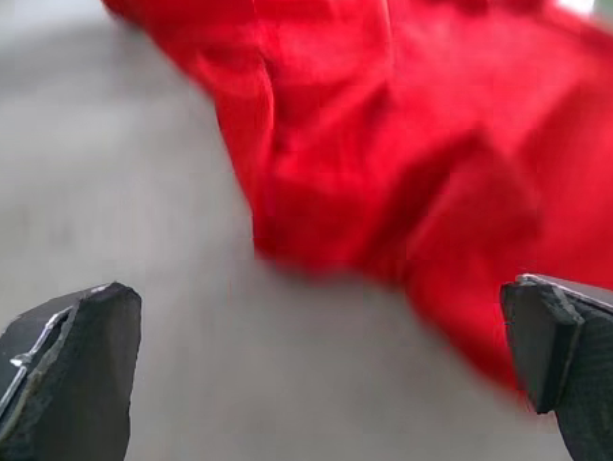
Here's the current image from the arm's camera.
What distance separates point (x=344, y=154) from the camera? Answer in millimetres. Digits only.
226
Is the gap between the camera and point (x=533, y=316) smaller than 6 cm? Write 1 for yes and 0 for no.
0
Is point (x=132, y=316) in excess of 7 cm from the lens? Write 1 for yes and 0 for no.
1
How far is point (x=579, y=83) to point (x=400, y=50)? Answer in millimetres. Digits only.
97
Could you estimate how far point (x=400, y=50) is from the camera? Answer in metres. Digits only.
0.310
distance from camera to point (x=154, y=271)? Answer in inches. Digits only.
8.0
